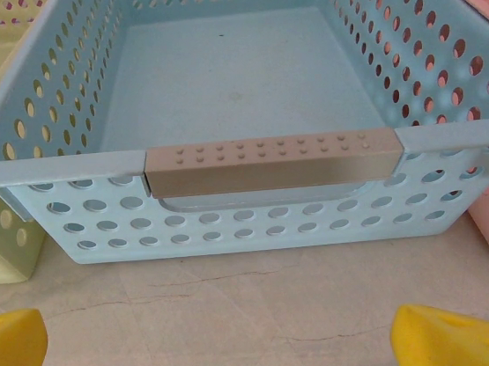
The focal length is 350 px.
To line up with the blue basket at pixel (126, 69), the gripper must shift left.
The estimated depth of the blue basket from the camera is 11.5 inches.
